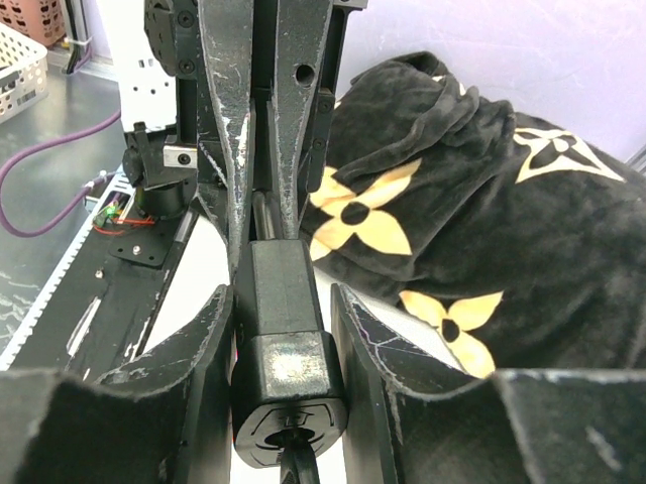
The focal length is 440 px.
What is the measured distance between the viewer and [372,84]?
2.021ft

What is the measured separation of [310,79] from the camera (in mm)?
166

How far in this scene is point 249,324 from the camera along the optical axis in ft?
0.351

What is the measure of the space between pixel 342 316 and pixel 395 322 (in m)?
0.482

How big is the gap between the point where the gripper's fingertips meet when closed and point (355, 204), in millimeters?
381

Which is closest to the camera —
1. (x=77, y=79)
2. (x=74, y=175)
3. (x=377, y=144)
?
(x=377, y=144)

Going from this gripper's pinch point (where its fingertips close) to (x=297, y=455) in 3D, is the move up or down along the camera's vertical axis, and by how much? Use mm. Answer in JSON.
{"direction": "down", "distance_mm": 33}

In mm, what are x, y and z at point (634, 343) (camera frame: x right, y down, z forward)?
(315, 103, 459)

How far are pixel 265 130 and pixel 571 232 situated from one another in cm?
43.1

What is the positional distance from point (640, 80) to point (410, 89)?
40.1 cm

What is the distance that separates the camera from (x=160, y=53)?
0.959 feet

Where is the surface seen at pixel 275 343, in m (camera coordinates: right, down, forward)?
(-0.011, 0.024, 0.101)

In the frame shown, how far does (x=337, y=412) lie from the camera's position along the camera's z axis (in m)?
0.101

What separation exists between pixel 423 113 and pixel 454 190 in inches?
4.48

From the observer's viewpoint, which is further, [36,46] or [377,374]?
[36,46]

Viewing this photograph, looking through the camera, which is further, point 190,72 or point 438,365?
point 190,72

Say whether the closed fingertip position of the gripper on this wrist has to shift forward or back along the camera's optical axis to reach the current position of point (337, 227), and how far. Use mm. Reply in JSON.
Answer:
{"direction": "forward", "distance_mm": 388}

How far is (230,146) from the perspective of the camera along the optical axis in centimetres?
15.3

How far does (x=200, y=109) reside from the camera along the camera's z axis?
0.607ft

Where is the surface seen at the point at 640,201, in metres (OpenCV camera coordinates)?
(0.350, -0.045, 0.502)

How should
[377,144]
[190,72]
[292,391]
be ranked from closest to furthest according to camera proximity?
[292,391] < [190,72] < [377,144]

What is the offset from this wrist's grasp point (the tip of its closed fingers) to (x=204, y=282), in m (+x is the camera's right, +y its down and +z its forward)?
(-0.139, 0.035, 0.397)

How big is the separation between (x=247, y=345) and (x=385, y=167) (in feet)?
1.398

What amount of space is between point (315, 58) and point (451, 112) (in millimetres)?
381

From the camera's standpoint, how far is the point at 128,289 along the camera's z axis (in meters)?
0.509

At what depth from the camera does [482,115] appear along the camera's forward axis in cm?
54.2

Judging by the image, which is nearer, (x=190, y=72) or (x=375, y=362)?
(x=375, y=362)
